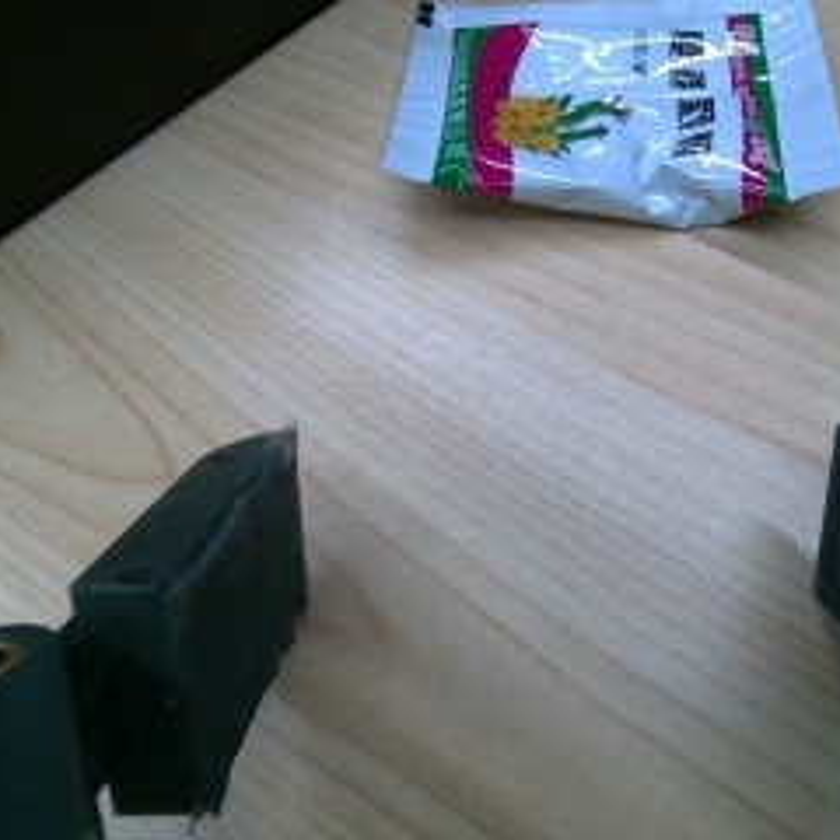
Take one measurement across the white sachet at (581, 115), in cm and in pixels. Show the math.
Actual size ≈ 8.0 cm
Edges: (397, 115), (838, 115)
Size in pixels = 838 − 397 = 441 px
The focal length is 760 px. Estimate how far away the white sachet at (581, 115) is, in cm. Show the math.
Distance = focal length × actual size / size in pixels = 760 × 8.0 / 441 = 13.8 cm
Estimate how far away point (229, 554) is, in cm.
6.9
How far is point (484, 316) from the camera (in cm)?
12.7
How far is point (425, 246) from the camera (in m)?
0.14
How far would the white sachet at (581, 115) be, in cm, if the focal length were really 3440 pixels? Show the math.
Distance = focal length × actual size / size in pixels = 3440 × 8.0 / 441 = 62.4 cm
